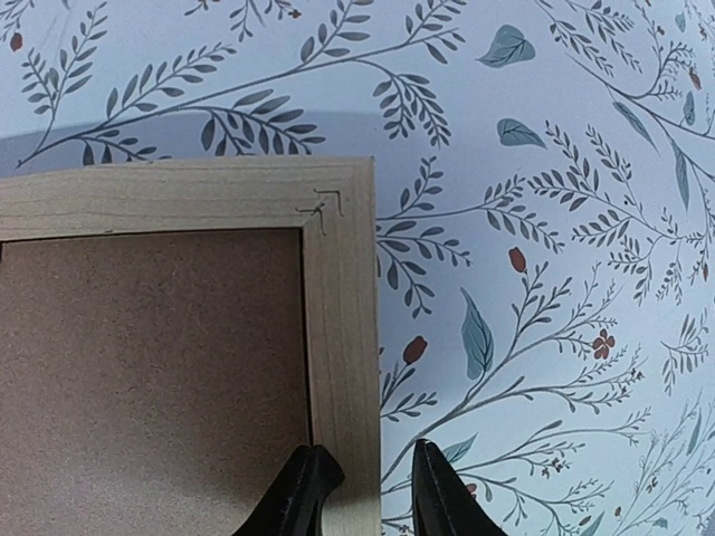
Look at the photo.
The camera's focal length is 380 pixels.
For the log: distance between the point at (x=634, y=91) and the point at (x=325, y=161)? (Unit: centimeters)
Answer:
17.4 cm.
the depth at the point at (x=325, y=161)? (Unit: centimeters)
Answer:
9.0 cm.
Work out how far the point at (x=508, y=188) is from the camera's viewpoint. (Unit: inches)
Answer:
5.1 in.
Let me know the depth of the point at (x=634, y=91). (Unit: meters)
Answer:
0.148 m.
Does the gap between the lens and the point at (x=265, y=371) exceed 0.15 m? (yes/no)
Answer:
No.
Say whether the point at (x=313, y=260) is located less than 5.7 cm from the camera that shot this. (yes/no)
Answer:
No.
